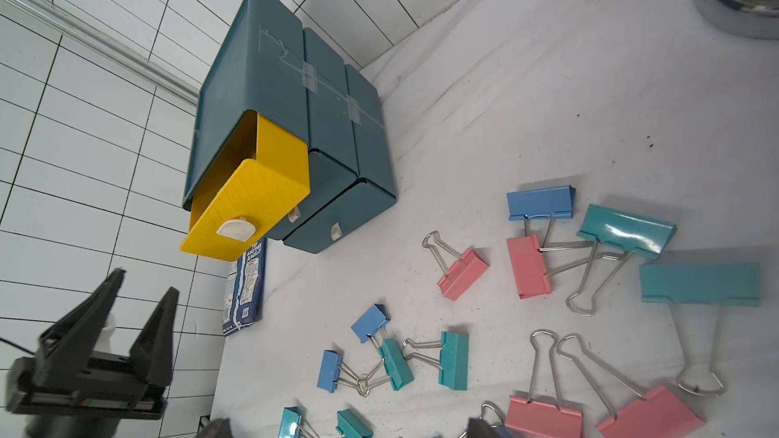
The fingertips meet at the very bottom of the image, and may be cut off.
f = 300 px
In which lateral direction, left or right, does the pink binder clip at pixel (551, 423) sit relative to the gripper? Return JSON.
=> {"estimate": "right"}
If we only count the gripper's forward direction, how far is the pink binder clip at pixel (551, 423) from the fingertips in inches? Return JSON.
=> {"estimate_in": 3.8}
Where does the blue clip at pixel (372, 322) sit, left or right, with respect to the gripper? Return JSON.
=> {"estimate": "right"}
What's the forward offset of the blue clip at pixel (372, 322) from the fingertips along the tool axis in inches? Return JSON.
=> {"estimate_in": 10.0}
